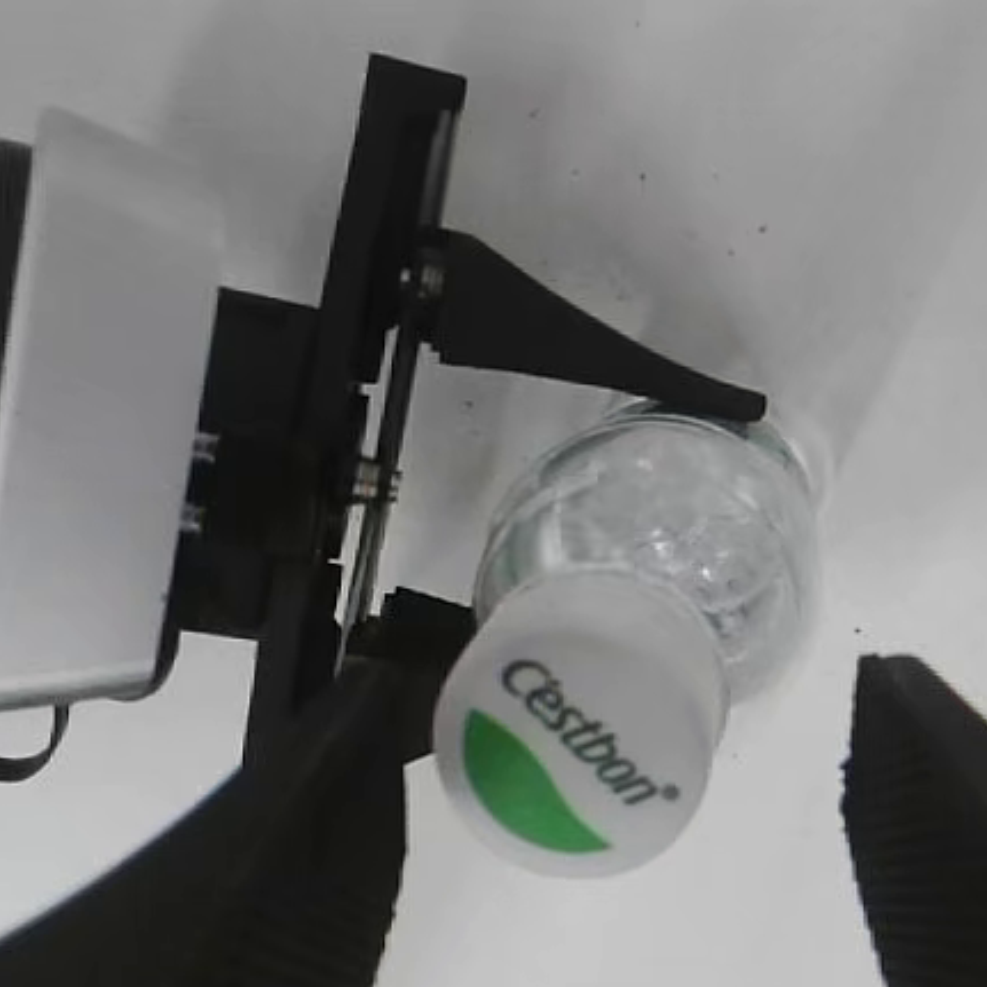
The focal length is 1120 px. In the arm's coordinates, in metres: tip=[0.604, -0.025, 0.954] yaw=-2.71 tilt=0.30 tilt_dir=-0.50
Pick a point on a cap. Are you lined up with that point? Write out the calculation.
Cap: pixel (578, 722)
Where the gripper would land: (629, 743)
Error right in the image ≈ -0.005 m
Error up in the image ≈ 0.003 m
Image right, in the arm's axes = (cos(yaw), sin(yaw)) = (cos(-2.71), sin(-2.71)) = (-0.908, -0.418)
Image up, in the arm's axes = (-sin(yaw), cos(yaw)) = (0.418, -0.908)
Move = error right × image right + error up × image up = -0.005 × (-0.908, -0.418) + 0.003 × (0.418, -0.908) = (0.006, -0.001) m
Target = tip + move = (0.604, -0.025) + (0.006, -0.001) = (0.610, -0.026) m
Length of the move = √(0.006² + (-0.001)²) = 0.006 m
Lined up (within 0.02 m)? 0.006 < 0.02, so yes
